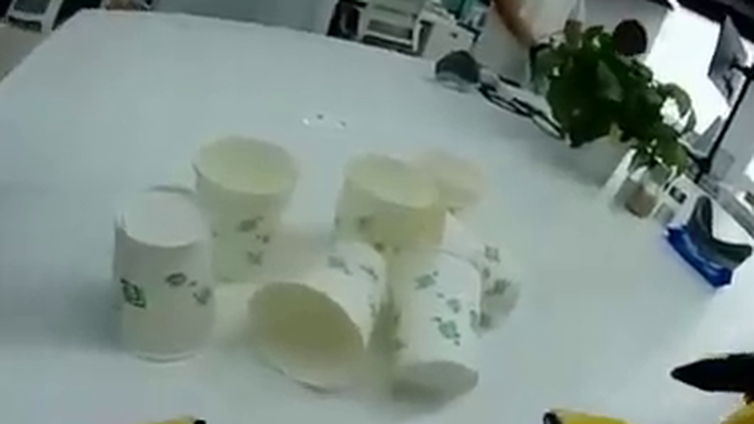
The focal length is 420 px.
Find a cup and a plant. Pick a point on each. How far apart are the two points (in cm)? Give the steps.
Cup: at (249, 177), depth ≈ 25.5 cm
Plant: at (600, 90), depth ≈ 67.8 cm
Gap across the image ≈ 55.2 cm
Depth gap = 67.8 - 25.5 = 42.3 cm
Total distance = √(gap across the image² + depth gap²) = √(55.2² + 42.3²) = 69.5 cm
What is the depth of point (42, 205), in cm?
27.1
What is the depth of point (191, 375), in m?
0.220
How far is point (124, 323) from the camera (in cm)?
20.4
